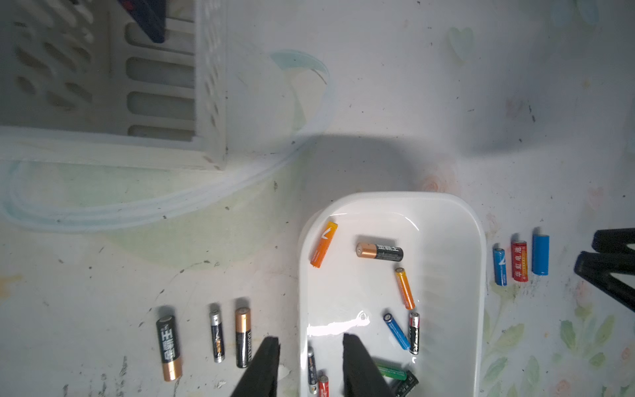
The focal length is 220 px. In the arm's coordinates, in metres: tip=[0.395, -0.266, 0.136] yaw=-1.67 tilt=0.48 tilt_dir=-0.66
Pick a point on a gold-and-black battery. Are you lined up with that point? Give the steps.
Gold-and-black battery: pixel (166, 324)
Spot straight below the gripper: (276, 259)
Error right in the picture: about -0.092 m
Error up in the picture: about -0.042 m
Picture right, in the arm's axes = (cos(yaw), sin(yaw)) = (cos(-1.67), sin(-1.67)) = (-0.099, -0.995)
Picture up, in the arm's axes = (-sin(yaw), cos(yaw)) = (0.995, -0.099)
Move = error right * picture right + error up * picture up = -0.092 * (-0.099, -0.995) + (-0.042) * (0.995, -0.099) = (-0.033, 0.096) m
New position = tip + move = (0.395, -0.266) + (-0.033, 0.096) = (0.362, -0.170) m
Distance to move = sqrt((-0.033)^2 + 0.096^2) = 0.102 m
Lined up (within 0.02 m)? 0.102 >= 0.02, so no
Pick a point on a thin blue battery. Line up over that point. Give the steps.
Thin blue battery: pixel (499, 252)
Spot straight below the gripper: (276, 259)
Error right in the picture: about 0.267 m
Error up in the picture: about -0.008 m (measured parallel to the ground, though from here the point appears above the landing spot)
Picture right, in the arm's axes = (cos(yaw), sin(yaw)) = (cos(-1.67), sin(-1.67)) = (-0.099, -0.995)
Picture up, in the arm's axes = (-sin(yaw), cos(yaw)) = (0.995, -0.099)
Move = error right * picture right + error up * picture up = 0.267 * (-0.099, -0.995) + (-0.008) * (0.995, -0.099) = (-0.034, -0.265) m
New position = tip + move = (0.395, -0.266) + (-0.034, -0.265) = (0.361, -0.531) m
Distance to move = sqrt((-0.034)^2 + (-0.265)^2) = 0.267 m
Already lined up (within 0.02 m)? 0.267 >= 0.02, so no
